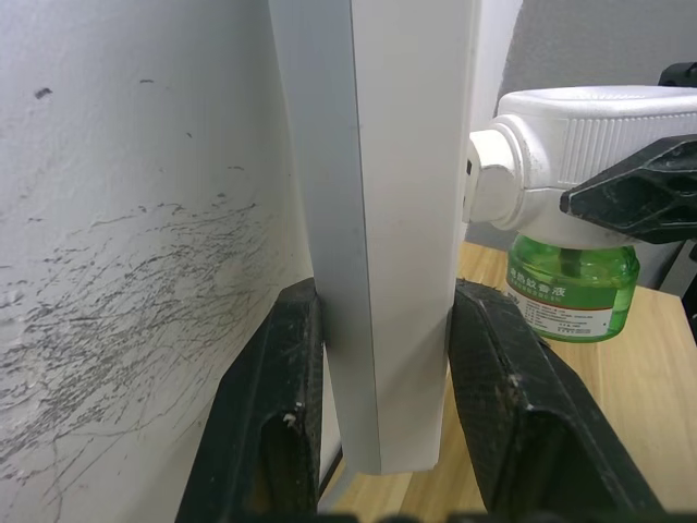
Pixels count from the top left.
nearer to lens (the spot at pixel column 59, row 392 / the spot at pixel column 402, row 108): The spot at pixel column 402, row 108.
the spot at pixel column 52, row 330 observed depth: 85 millimeters.
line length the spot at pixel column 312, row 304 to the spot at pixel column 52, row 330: 53 millimeters.
